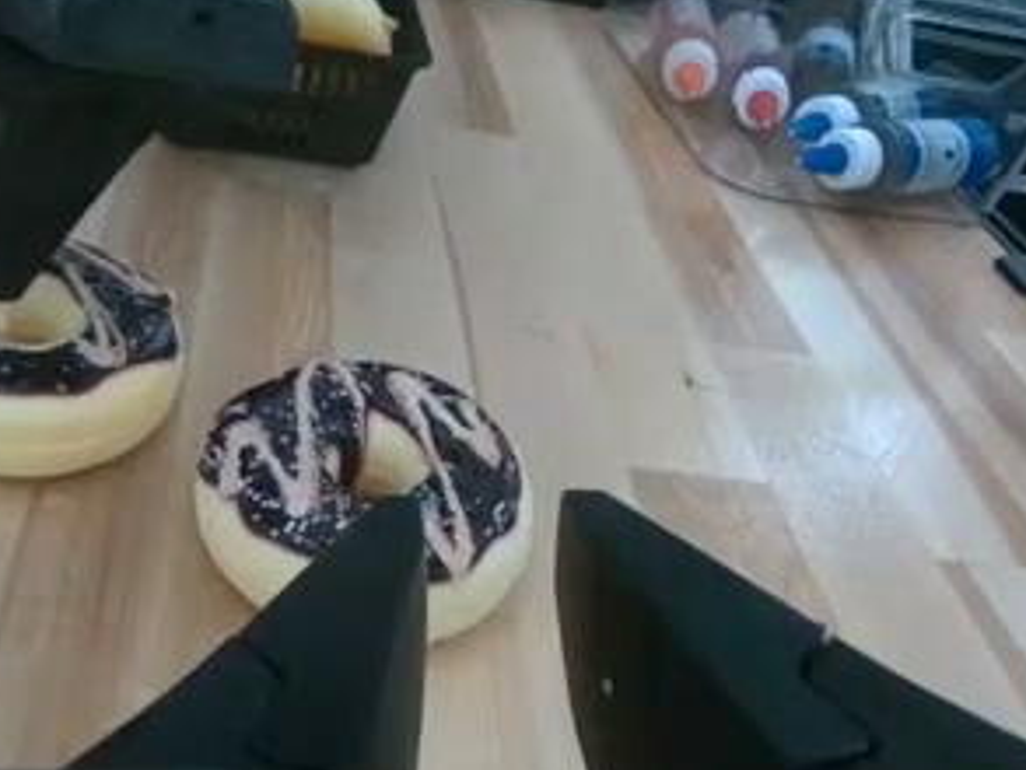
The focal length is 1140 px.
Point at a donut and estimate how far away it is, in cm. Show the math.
Position in the image: (358, 432)
Edges: (202, 459), (529, 525)
Apparent span = √((529 − 202)² + (525 − 459)²) = 334 px
True span ≈ 7.9 cm
Distance = focal length × true span ÷ apparent span = 1140 × 7.9 ÷ 334 = 27.0 cm
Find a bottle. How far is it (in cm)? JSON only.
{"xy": [919, 155], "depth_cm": 52.9}
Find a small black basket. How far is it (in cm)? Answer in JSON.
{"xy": [327, 120], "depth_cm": 44.7}
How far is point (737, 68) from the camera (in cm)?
56.5
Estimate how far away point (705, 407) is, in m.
0.38
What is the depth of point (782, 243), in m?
0.49
